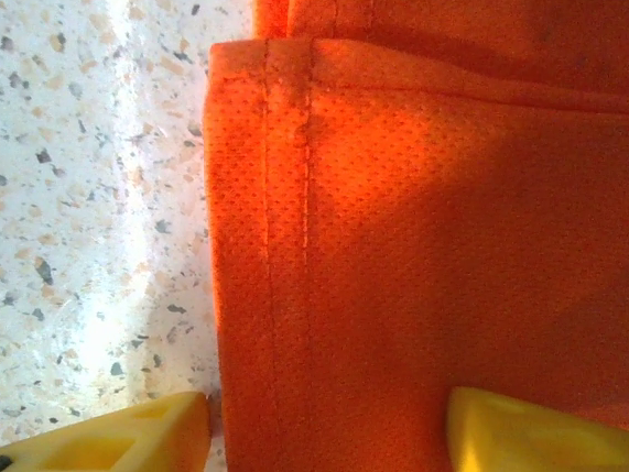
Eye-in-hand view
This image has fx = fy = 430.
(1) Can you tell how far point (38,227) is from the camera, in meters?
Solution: It's 0.085 m away.
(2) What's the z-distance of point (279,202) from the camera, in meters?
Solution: 0.078 m from the camera.
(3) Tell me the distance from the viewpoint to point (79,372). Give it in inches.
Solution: Close to 3.6 in.
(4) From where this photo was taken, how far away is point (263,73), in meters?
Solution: Somewhere near 0.074 m.
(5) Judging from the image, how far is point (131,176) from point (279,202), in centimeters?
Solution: Looks like 3.0 cm.
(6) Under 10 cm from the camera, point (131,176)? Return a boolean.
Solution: True
